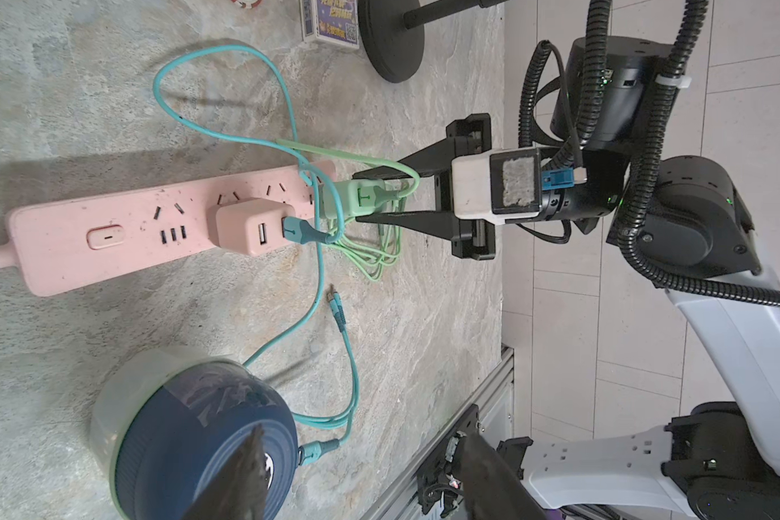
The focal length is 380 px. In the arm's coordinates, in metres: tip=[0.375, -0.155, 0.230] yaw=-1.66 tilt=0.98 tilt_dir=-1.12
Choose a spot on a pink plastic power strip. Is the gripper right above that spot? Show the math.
Pink plastic power strip: pixel (85, 240)
Spot straight below the gripper: (88, 316)
Gap right in the image ≈ -0.008 m
Gap up in the image ≈ 0.043 m
Image right, in the arm's axes = (cos(yaw), sin(yaw)) = (cos(-1.66), sin(-1.66)) = (-0.089, -0.996)
Image up, in the arm's axes = (-sin(yaw), cos(yaw)) = (0.996, -0.089)
Move = gap right × image right + gap up × image up = -0.008 × (-0.089, -0.996) + 0.043 × (0.996, -0.089) = (0.044, 0.004) m
Target = tip + move = (0.375, -0.155) + (0.044, 0.004) = (0.419, -0.151) m
Distance to move = √(0.044² + 0.004²) = 0.044 m
Lined up (within 0.02 m)? 0.044 ≥ 0.02, so no
